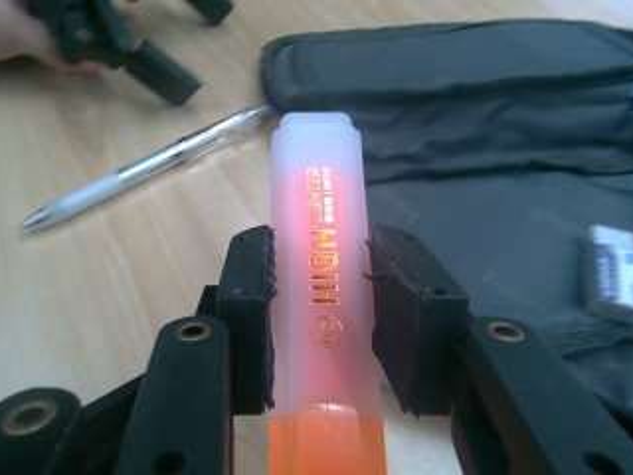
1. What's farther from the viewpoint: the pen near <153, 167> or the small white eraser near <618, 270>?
the pen
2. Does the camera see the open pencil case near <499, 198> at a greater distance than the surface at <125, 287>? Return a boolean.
true
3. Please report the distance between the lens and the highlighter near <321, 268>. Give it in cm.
10.2 cm
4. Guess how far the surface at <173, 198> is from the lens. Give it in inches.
8.6 in
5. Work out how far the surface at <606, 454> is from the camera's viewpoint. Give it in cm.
5.0 cm
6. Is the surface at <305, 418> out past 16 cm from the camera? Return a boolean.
false
